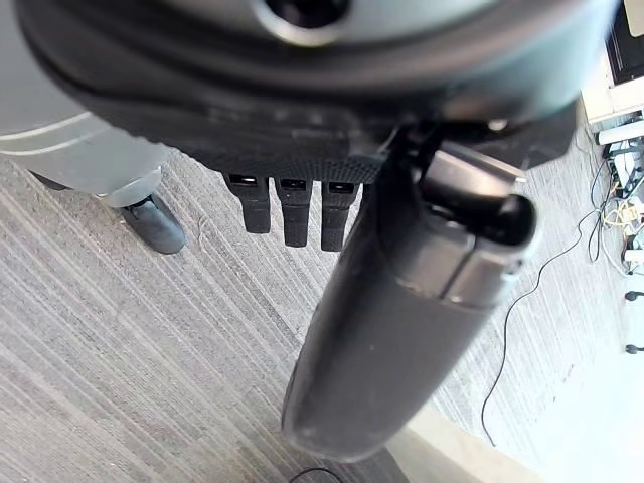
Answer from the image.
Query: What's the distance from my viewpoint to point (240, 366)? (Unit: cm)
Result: Roughly 69.8 centimetres.
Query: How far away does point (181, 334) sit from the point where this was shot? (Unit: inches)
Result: Roughly 25.0 inches.
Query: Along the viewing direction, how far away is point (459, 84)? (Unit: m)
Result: Roughly 0.046 metres.
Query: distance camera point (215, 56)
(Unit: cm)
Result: Roughly 4.8 centimetres.
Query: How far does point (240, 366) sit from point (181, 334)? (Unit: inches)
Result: Roughly 5.9 inches.
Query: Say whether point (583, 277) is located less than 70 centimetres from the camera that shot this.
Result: Nope.
